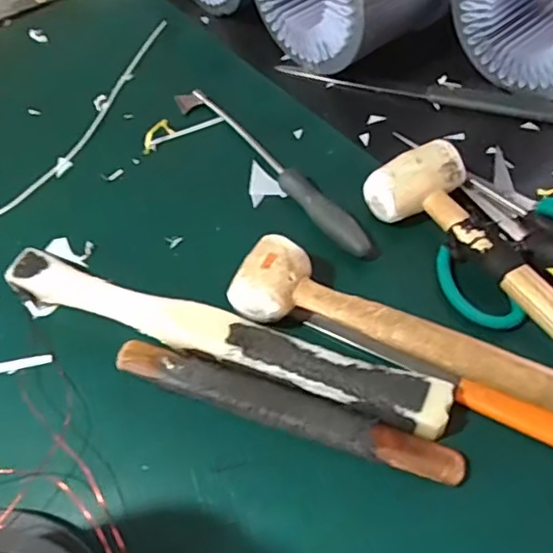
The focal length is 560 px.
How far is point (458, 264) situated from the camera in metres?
0.421

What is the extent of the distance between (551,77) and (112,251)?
41.1 cm

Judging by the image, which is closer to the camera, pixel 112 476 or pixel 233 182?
pixel 112 476

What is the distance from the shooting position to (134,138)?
1.749 ft

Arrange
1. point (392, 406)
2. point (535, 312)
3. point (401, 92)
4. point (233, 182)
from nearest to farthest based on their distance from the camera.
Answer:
point (392, 406)
point (535, 312)
point (233, 182)
point (401, 92)

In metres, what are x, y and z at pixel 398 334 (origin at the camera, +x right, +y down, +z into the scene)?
(0.077, 0.036, 0.353)

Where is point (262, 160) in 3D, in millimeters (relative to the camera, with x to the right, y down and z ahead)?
(-12, -103, 498)

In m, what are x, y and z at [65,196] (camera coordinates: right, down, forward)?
(-0.187, -0.071, 0.497)

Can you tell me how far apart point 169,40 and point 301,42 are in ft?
0.478

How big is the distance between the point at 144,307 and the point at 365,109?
29.0 centimetres

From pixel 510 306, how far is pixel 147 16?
499 mm

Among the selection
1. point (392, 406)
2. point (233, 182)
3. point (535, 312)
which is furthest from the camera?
point (233, 182)

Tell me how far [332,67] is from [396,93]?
68mm

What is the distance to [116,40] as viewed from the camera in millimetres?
614

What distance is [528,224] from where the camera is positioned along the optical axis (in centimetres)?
42.9

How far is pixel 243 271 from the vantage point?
1.256 ft

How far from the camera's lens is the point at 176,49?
59.2 cm

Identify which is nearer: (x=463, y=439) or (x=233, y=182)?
(x=463, y=439)

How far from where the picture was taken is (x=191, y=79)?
56.5 centimetres

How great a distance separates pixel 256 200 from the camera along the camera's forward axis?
0.476 m

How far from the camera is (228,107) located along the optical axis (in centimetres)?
54.5

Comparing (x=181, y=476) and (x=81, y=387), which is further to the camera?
(x=81, y=387)

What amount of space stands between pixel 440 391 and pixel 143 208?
0.292 metres
